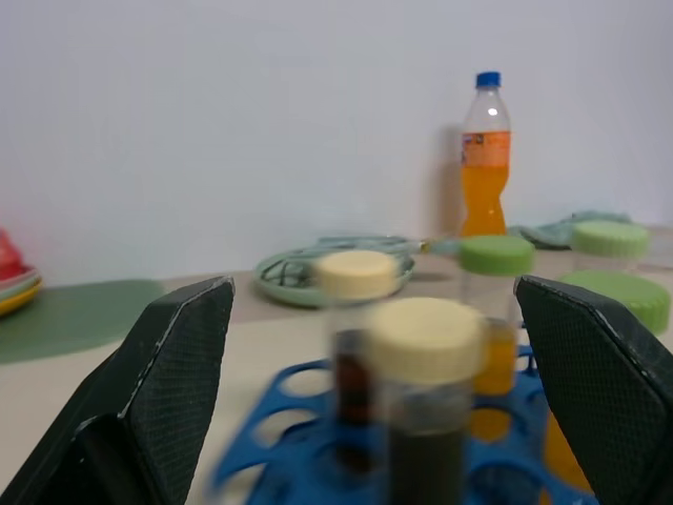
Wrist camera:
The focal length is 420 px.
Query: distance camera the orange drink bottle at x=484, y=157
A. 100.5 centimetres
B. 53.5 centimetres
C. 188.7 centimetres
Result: B
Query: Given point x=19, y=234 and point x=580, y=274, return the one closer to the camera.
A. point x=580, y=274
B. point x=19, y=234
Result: A
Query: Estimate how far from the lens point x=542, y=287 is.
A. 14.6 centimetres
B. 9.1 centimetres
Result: B
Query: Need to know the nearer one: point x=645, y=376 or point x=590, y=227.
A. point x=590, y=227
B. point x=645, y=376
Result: B
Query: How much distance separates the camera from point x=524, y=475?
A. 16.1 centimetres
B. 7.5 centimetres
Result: A
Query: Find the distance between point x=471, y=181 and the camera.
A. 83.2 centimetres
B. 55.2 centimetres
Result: B
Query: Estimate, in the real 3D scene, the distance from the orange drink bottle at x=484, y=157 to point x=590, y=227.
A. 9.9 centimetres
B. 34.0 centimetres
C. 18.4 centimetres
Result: B
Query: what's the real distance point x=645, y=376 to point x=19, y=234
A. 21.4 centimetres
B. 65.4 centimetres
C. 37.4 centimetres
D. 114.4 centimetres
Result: B
